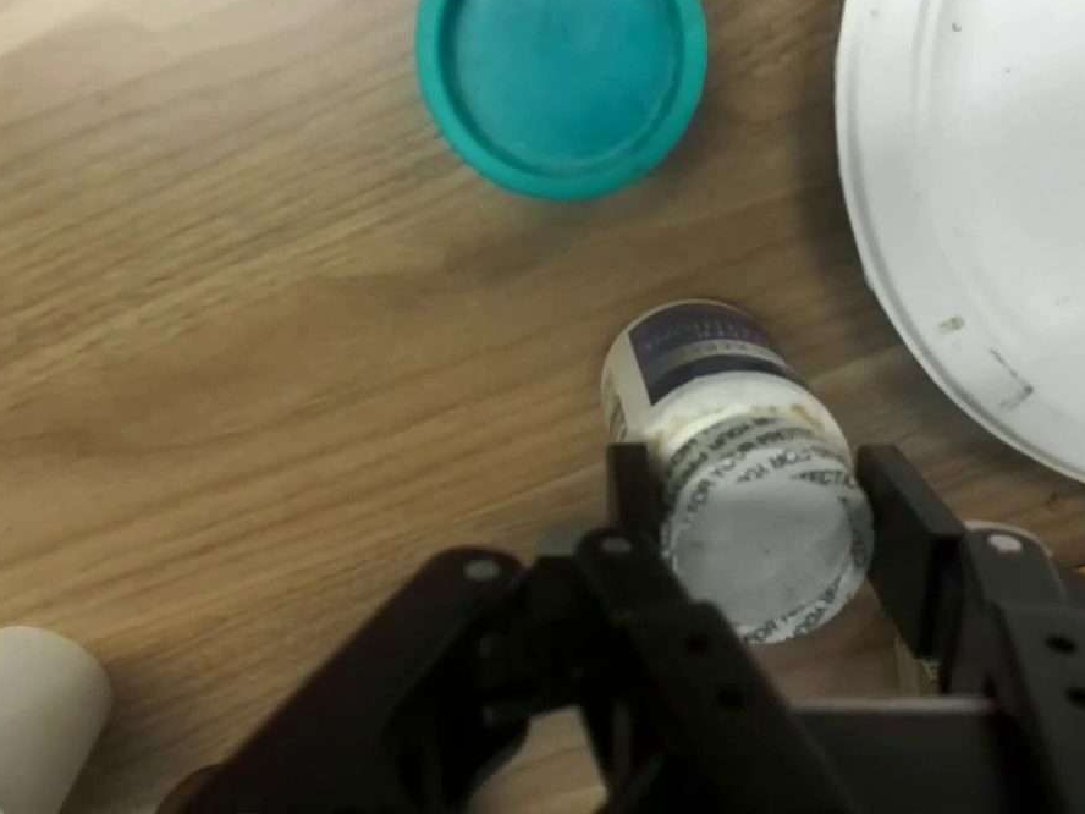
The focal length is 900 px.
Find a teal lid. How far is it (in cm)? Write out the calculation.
Position in the image: (560, 21)
Edges: (418, 66), (705, 66)
Size in pixels = 705 - 418 = 287 px
Real size: about 5.0 cm
Distance = focal length * real size / size in pixels = 900 * 5.0 / 287 = 15.7 cm
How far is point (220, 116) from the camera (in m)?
0.214
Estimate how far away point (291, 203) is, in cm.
22.2
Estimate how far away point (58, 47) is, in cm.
20.9
